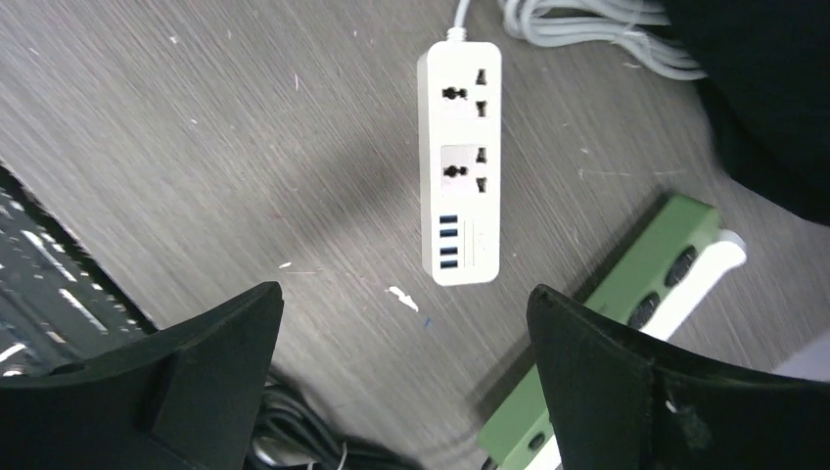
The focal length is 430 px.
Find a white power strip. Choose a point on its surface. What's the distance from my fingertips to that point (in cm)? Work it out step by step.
Where the fingertips would meet: at (401, 291), depth ~ 14.9 cm
White power strip: at (459, 66), depth ~ 26.4 cm
Ahead = object depth - fingertip depth = 26.4 - 14.9 = 11.5 cm
Right of the fingertips ~ 3.4 cm
Down from the fingertips ~ -12.7 cm
Total distance = sqrt(ahead**2 + right**2 + down**2) = sqrt(11.5**2 + 3.4**2 + (-12.7)**2) = 17.5 cm
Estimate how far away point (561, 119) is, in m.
0.314
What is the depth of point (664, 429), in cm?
6.8
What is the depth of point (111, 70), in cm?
25.6
